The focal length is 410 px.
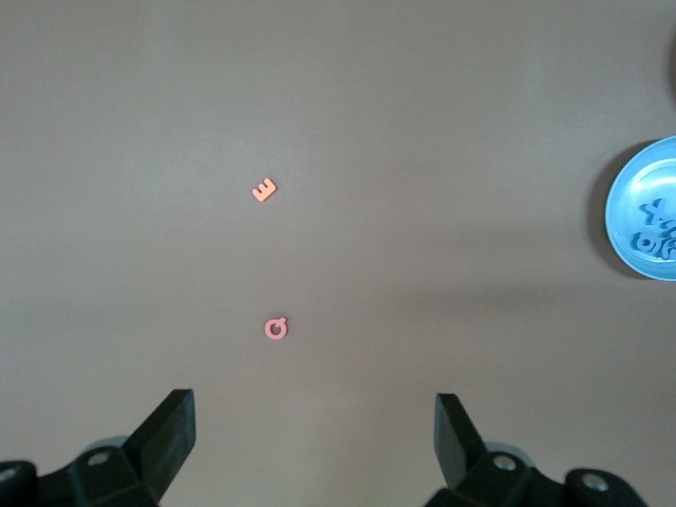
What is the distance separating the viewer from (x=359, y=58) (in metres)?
0.565

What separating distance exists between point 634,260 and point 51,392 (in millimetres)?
920

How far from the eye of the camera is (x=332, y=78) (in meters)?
0.571

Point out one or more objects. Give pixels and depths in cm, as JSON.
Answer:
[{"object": "blue plate", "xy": [632, 195], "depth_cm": 56.7}]

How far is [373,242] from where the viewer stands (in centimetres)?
60.2

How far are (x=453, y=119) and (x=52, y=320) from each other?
2.263ft

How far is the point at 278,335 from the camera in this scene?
630 mm

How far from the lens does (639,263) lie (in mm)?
569

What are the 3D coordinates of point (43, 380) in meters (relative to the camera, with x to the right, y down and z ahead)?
(-0.488, 0.201, 0.665)

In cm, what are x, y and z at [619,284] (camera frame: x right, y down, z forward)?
(40.6, 3.9, 59.2)

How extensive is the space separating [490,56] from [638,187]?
0.902 feet

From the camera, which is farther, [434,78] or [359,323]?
[359,323]

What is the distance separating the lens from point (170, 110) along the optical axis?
1.934ft

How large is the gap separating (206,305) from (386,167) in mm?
343

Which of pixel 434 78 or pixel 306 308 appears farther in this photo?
pixel 306 308

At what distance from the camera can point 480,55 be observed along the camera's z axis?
1.825ft

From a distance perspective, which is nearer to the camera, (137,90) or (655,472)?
(137,90)

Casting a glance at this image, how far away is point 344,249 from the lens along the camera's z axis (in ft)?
1.990
